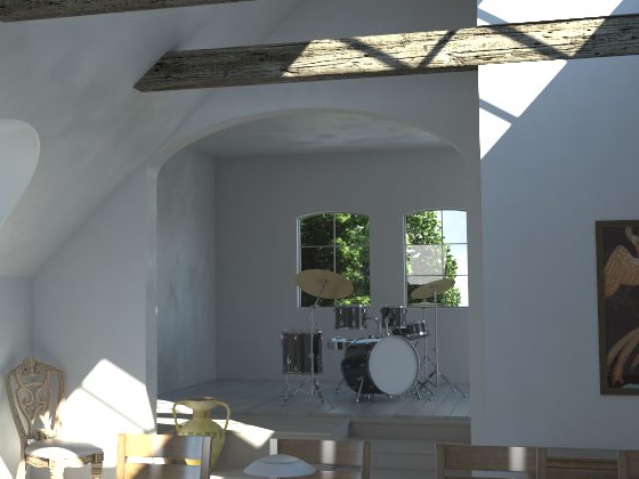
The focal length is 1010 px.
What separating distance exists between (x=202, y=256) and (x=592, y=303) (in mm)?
7379

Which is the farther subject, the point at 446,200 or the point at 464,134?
the point at 446,200

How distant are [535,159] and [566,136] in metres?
0.23

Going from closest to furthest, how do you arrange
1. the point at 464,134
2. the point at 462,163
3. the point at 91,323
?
the point at 464,134 < the point at 91,323 < the point at 462,163

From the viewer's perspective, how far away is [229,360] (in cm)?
1336

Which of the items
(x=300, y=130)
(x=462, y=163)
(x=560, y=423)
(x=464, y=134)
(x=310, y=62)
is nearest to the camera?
(x=560, y=423)

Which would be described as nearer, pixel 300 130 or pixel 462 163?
pixel 300 130

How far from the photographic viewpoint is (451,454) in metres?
4.46

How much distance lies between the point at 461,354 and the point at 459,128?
5.56 m

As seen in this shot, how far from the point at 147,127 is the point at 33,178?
1.12 m

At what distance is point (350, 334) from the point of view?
13054mm

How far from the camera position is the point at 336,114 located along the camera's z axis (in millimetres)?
10273

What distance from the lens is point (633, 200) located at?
625cm

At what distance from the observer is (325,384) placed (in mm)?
12490

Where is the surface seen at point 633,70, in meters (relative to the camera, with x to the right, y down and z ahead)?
(1.90, -1.03, 6.29)

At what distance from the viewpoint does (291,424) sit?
9.07 metres

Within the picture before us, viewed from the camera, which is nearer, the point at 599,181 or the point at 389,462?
the point at 599,181

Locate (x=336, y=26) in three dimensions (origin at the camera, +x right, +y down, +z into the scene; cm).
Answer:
(13, -167, 797)

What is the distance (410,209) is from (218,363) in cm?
323

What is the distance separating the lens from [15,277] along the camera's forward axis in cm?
810

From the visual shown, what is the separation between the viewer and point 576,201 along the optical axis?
249 inches

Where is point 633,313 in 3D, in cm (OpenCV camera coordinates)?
(187, 44, 622)

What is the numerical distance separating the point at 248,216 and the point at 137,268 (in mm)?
5244
